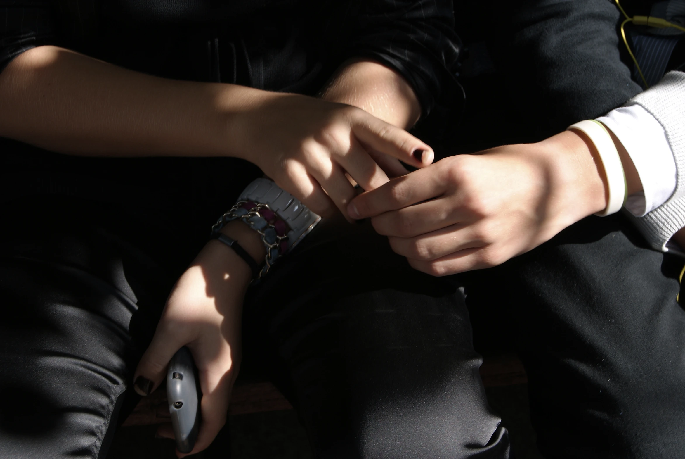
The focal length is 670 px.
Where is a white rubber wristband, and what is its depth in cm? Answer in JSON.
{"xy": [607, 163], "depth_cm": 47.9}
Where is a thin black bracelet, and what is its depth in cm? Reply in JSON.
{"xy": [238, 251], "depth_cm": 51.7}
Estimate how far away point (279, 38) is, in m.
0.557
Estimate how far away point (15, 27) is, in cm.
50.0
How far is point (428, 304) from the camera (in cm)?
50.3
